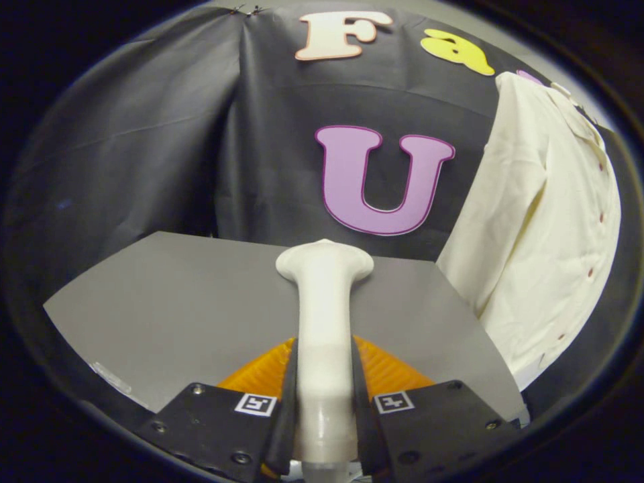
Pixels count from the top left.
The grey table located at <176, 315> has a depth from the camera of 16 centimetres.
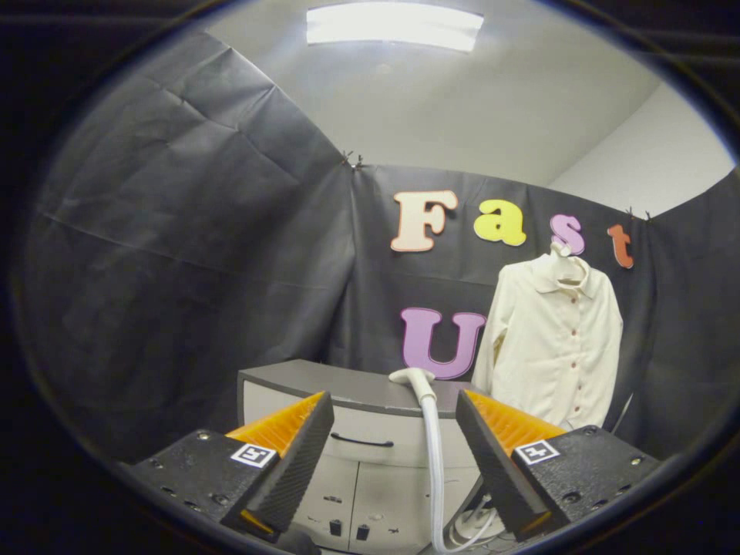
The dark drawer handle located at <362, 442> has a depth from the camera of 34 centimetres.
